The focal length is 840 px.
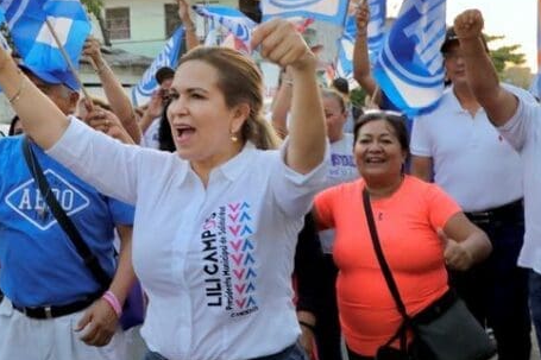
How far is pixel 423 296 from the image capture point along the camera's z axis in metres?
3.64

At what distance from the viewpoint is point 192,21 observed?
7537 mm

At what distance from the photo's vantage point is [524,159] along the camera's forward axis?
13.9 feet

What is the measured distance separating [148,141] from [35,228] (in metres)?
3.18

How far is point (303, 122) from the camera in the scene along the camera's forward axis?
2.42m

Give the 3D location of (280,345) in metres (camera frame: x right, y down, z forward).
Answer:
(0.03, 0.50, 2.64)

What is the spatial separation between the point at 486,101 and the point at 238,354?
6.47 ft

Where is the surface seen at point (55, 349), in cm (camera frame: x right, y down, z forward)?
(-86, 68, 337)

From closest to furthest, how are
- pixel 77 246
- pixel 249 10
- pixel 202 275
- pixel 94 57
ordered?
pixel 202 275
pixel 77 246
pixel 94 57
pixel 249 10

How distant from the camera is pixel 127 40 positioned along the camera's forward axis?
3679 cm

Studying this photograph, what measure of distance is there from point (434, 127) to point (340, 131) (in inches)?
27.2

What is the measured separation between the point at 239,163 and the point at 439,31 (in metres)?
3.30

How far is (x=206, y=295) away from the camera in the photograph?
2.58 meters

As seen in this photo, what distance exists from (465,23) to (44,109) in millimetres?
1808

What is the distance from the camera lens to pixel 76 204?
11.1 ft

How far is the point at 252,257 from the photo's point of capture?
8.54 feet

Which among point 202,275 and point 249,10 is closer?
point 202,275

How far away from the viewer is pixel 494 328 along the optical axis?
16.6 ft

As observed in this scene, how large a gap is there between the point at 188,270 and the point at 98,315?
807 mm

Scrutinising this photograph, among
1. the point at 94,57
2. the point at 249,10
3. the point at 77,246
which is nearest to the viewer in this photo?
the point at 77,246

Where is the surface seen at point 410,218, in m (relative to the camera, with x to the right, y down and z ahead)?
(0.60, 0.16, 3.73)

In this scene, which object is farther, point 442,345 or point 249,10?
point 249,10

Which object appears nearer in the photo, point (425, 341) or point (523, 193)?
point (425, 341)
